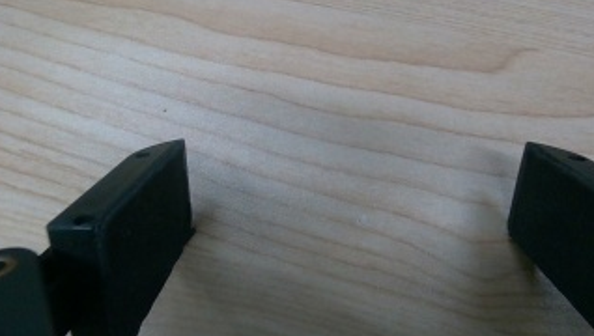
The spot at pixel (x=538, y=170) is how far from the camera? Approx. 7.9 cm.
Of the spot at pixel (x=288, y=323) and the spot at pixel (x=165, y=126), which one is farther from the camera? The spot at pixel (x=165, y=126).
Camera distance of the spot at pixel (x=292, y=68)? Approx. 12.3 cm.
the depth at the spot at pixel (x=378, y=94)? Approx. 11.8 cm.
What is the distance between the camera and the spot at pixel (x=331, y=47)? Approx. 12.5 cm.
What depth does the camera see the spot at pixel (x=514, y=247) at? Approx. 9.8 cm.
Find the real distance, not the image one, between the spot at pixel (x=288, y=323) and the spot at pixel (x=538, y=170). Approx. 6.2 cm.
